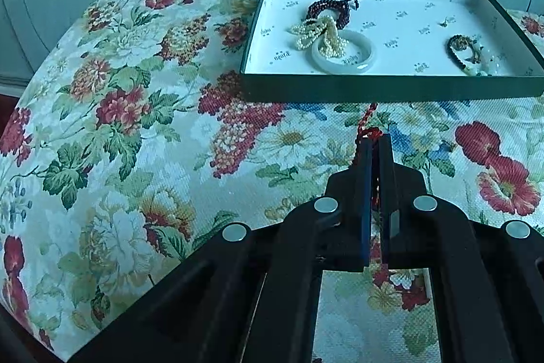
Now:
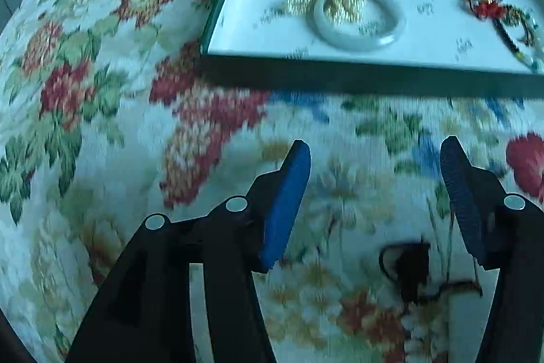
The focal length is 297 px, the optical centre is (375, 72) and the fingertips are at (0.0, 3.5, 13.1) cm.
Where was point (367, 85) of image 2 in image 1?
[351, 95]
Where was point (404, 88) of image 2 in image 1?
[377, 97]
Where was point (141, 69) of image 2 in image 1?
[189, 92]
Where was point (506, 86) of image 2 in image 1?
[455, 92]
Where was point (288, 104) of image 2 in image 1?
[298, 110]
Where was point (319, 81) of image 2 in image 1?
[319, 94]
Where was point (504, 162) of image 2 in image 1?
[453, 140]
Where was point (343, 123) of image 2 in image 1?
[335, 119]
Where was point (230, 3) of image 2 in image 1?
[253, 46]
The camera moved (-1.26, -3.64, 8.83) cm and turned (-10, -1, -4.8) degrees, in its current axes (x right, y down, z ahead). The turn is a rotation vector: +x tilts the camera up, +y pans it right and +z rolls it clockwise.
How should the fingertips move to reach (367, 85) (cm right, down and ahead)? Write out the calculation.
In image 1: (351, 95)
Lens distortion: small
Without the rotation = (351, 95) rotated by (10, 1, 4.8) degrees = (357, 41)
Disparity in y = 41 − 85 = -44 px
Pixels from centre = 41 − 72 = -31 px
Depth = (focal length × move down − pixels from centre × move ahead) / disparity = (297 × (-3.64) − (-31) × 8.83) / (-44) = (-1081.08 − (-273.73)) / (-44) = -807.35 / (-44) = 18.3 cm
Right of the camera = (x − centre x) × depth / focal length = (367 − 375) × 18.3 / 297 = -0.5 cm
Down from the camera = (y − centre y) × depth / focal length = (85 − 72) × 18.3 / 297 = 0.8 cm
From the fingertips = (right, down, depth) − fingertips = (-0.5, 0.8, 18.3) − (0.0, 3.5, 13.1) = (-0.5, -2.7, 5.2) cm
Would the fingertips close on that exact spot? no
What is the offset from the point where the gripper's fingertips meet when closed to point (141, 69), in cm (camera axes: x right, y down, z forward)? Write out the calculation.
In image 1: (189, 92)
Lens distortion: too large to triangulate
Estimated depth ≈ 15.7 cm
Right of the camera ≈ -16.2 cm
Down from the camera ≈ -0.2 cm
From the fingertips = (right, down, depth) − fingertips = (-16.2, -0.2, 15.7) − (0.0, 3.5, 13.1) = (-16.2, -3.7, 2.6) cm
Would the fingertips close on that exact spot? no
